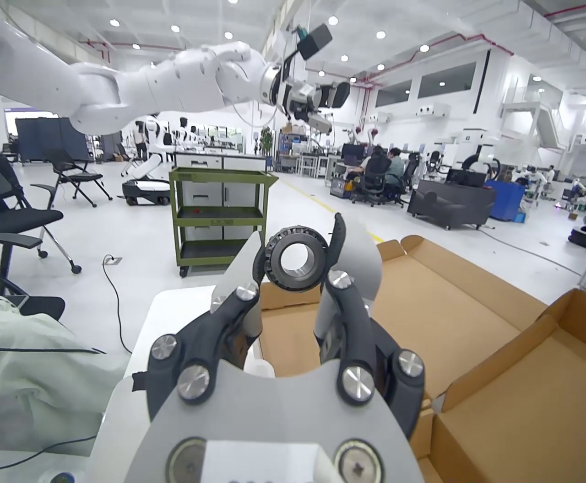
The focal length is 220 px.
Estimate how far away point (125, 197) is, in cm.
334.3
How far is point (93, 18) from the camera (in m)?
4.202
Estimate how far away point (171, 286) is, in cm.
153.1
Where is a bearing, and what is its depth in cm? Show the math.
Position in the image: (295, 283)
Opposite edges: (291, 291), (300, 225)
Size in pixels = √((300 - 291)² + (291 - 225)²) = 67 px
Physical size ≈ 3.6 cm
Distance = focal length · physical size / size in pixels = 220 · 3.6 / 67 = 11.8 cm
